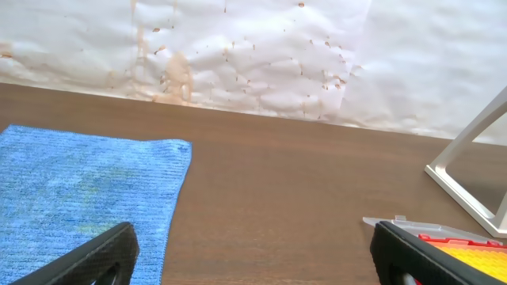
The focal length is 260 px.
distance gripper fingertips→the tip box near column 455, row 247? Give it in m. about 0.282m
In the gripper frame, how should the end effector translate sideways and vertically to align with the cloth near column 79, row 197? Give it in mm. left 216mm, then down 123mm
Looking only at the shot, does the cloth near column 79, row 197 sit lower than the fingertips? no
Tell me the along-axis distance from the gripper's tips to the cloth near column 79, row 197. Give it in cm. about 16.4cm
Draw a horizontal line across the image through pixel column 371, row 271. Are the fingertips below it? no
